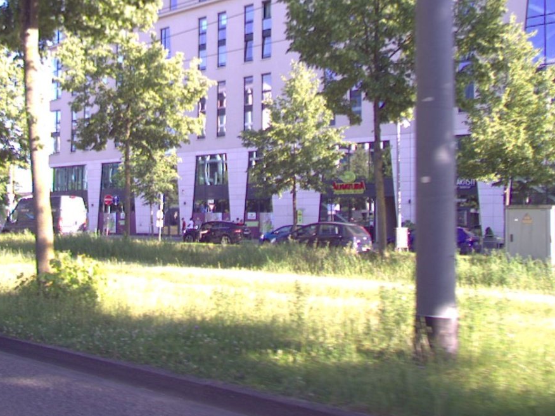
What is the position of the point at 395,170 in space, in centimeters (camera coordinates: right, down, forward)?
(763, -250, 4410)

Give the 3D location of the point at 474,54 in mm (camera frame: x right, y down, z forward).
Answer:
(5093, -3954, 17683)

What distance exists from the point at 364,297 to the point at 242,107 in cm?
4148

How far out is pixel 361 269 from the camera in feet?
50.9

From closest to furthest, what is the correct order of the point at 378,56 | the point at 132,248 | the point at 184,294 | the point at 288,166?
the point at 184,294 < the point at 378,56 < the point at 132,248 < the point at 288,166

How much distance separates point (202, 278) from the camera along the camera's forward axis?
13.3 meters

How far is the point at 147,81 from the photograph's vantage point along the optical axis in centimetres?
2188

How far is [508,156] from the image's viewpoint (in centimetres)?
2679

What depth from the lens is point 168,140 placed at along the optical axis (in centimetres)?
2288

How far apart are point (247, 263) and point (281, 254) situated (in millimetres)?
1224

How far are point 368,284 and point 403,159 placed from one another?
32.6m

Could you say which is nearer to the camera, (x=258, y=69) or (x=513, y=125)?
(x=513, y=125)

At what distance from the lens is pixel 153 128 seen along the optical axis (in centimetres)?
2327

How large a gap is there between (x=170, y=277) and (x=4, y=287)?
15.4 feet

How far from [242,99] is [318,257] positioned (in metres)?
35.5

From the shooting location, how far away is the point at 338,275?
14.9 m

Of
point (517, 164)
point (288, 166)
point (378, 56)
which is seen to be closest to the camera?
point (378, 56)

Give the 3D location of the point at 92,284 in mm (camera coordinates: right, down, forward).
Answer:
(-2303, 932, 7625)

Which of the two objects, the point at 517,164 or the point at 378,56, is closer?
the point at 378,56

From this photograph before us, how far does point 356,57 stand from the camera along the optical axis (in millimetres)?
16497

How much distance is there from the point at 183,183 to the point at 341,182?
14849 millimetres

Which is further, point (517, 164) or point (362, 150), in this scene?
point (362, 150)

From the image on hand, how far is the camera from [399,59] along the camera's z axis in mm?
17481
